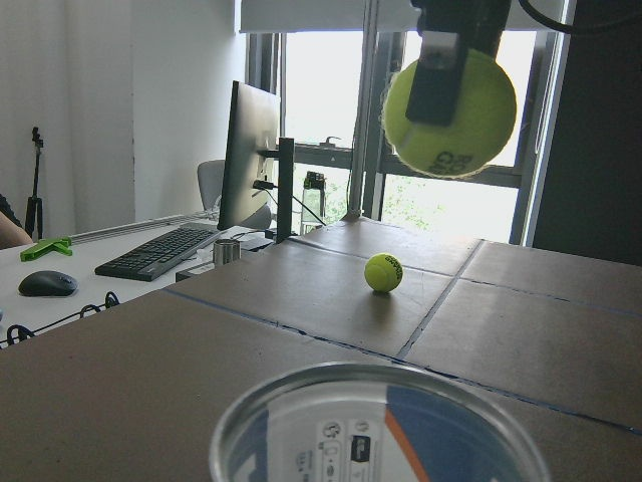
<question>Can you tell whether the tennis ball at (x=384, y=271) is broader than 10 cm? Return a boolean.</question>
<answer>false</answer>
<question>What depth would a depth sensor at the camera report for the tennis ball at (x=384, y=271)?</question>
<answer>79.7 cm</answer>
